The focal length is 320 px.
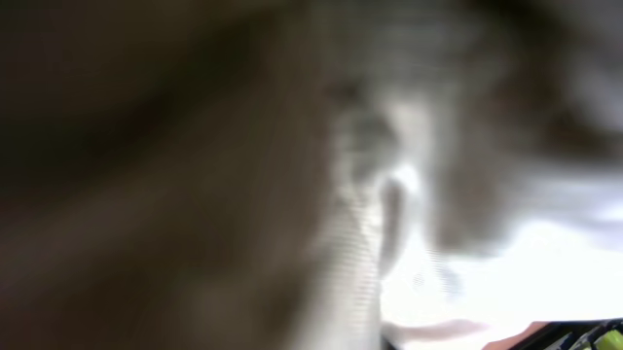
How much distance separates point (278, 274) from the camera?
2.93 inches
